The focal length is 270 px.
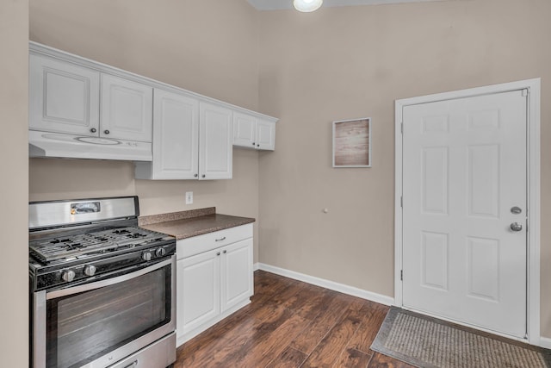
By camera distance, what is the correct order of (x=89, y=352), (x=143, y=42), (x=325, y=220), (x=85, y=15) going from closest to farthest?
(x=89, y=352) → (x=85, y=15) → (x=143, y=42) → (x=325, y=220)

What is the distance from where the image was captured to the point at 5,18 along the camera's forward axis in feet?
3.60

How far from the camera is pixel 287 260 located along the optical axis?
3594mm

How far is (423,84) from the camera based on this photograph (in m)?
2.63

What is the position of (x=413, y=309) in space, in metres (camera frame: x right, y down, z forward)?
(1.39, 1.27, 2.72)

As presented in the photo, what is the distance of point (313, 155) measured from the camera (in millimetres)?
3354

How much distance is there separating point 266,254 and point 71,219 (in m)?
2.40

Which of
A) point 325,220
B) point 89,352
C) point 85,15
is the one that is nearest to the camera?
point 89,352

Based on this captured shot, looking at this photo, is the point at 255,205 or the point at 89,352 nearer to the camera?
the point at 89,352

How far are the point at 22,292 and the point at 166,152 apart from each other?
1344 mm

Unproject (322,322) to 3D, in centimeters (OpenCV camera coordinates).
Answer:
(44, 130, 253)

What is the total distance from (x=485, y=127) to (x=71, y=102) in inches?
125

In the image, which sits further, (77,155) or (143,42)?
(143,42)

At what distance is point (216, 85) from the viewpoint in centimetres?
322

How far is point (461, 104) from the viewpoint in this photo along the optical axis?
8.02ft

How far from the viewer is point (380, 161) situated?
9.45ft

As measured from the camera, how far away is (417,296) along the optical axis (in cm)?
271

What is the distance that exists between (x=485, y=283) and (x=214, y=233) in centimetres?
244

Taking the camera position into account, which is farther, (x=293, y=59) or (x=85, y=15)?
(x=293, y=59)

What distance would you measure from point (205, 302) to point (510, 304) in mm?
2597

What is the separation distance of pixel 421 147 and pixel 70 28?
3.13 m

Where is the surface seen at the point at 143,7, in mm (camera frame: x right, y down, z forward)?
(-1205, -1609, 2457)

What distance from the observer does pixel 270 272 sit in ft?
12.3
